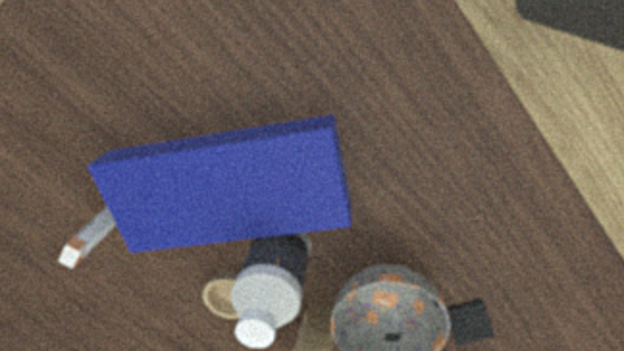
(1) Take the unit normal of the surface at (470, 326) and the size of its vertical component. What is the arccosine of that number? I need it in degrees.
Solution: ~0 deg.
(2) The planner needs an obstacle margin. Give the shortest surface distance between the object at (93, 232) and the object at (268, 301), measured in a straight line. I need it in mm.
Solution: ~136 millimetres.
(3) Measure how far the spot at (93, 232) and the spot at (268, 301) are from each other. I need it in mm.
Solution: ~184 millimetres.
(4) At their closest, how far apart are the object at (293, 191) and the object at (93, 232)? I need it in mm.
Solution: ~14 millimetres.
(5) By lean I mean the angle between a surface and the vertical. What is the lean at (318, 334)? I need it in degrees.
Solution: ~0 deg.
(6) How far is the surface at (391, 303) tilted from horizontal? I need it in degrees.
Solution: ~2 deg.
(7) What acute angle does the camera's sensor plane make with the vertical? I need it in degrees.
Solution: ~64 deg.
